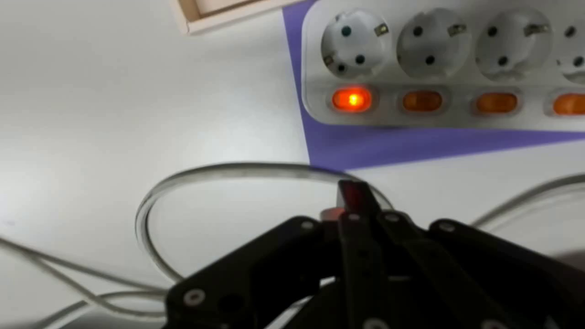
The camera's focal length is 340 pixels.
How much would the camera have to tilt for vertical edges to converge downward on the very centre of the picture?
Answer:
22 deg
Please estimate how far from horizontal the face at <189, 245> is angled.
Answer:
0 deg
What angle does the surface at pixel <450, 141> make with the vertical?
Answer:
86 deg
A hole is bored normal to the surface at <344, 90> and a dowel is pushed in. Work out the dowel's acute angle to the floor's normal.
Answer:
17 deg
